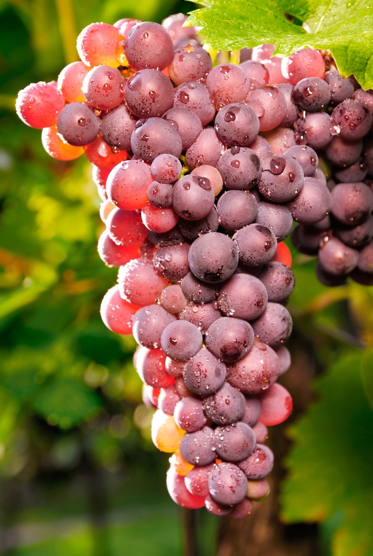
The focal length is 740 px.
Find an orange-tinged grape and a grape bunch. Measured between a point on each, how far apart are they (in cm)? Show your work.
Orange-tinged grape: pixel (98, 45), depth ≈ 25.5 cm
Grape bunch: pixel (203, 227), depth ≈ 24.9 cm
Difference across the image ≈ 7.3 cm
Depth difference = 25.5 - 24.9 = 0.6 cm
Distance = √(difference across the image² + depth difference²) = √(7.3² + 0.6²) = 7.3 cm
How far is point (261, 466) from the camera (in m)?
0.261
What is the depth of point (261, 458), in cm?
26.2
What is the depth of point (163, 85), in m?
0.246
